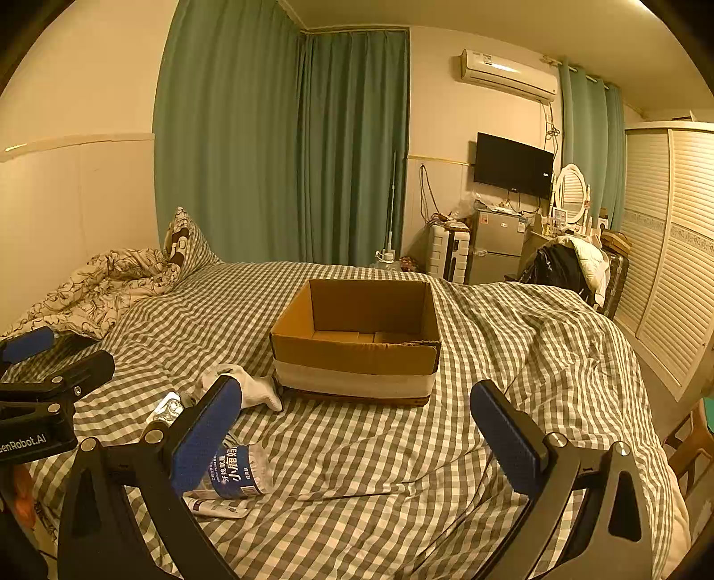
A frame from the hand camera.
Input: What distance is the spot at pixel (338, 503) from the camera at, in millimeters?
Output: 225 mm
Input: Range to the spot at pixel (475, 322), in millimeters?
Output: 562 mm
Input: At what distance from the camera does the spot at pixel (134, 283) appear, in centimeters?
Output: 57.9 cm
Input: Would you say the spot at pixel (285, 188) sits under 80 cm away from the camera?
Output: no
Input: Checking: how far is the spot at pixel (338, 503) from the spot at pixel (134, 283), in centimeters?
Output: 73.9 cm
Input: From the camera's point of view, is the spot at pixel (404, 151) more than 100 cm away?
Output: yes
